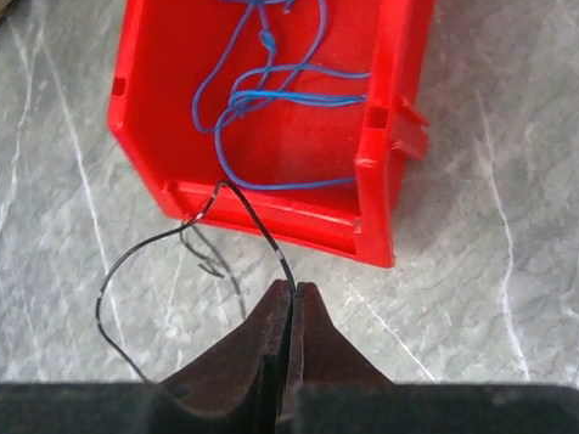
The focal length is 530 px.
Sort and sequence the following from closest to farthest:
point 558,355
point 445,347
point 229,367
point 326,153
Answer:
point 229,367 < point 558,355 < point 445,347 < point 326,153

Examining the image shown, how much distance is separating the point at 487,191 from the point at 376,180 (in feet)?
0.261

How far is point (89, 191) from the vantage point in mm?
334

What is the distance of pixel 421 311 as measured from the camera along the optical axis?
24.9 cm

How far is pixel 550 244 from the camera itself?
0.740 ft

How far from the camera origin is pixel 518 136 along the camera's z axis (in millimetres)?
231

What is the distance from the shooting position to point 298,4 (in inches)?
10.59

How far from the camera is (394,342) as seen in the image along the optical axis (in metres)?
0.254

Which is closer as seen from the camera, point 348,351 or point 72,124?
point 348,351

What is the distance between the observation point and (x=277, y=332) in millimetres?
102

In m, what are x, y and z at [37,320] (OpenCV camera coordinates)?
(-0.166, 0.068, 0.353)

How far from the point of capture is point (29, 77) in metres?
0.355

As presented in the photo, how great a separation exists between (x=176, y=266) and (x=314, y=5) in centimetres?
16.1

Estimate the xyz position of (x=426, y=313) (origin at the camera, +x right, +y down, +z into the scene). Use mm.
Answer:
(65, 46, 248)

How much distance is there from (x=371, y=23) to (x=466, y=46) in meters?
0.047

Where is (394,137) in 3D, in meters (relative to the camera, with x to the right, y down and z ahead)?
(0.037, -0.028, 0.184)

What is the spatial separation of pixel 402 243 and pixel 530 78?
0.094 metres

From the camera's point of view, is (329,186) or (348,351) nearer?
(348,351)

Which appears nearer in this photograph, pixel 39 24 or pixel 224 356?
pixel 224 356

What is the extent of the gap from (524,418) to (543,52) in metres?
0.234

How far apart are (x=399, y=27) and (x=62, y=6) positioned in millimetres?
256

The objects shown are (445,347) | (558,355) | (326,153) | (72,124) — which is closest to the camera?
(558,355)

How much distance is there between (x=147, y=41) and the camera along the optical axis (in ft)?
0.738
